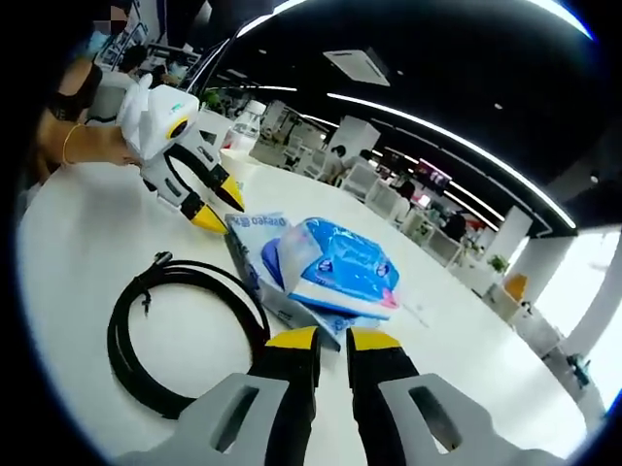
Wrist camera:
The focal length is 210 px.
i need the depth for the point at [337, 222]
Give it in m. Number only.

0.551

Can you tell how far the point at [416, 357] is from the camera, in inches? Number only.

8.6

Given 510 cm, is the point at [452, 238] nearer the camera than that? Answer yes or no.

yes

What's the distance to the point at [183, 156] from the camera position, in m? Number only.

0.179

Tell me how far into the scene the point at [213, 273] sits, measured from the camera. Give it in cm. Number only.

18.1

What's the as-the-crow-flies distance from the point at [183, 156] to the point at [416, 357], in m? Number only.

0.376

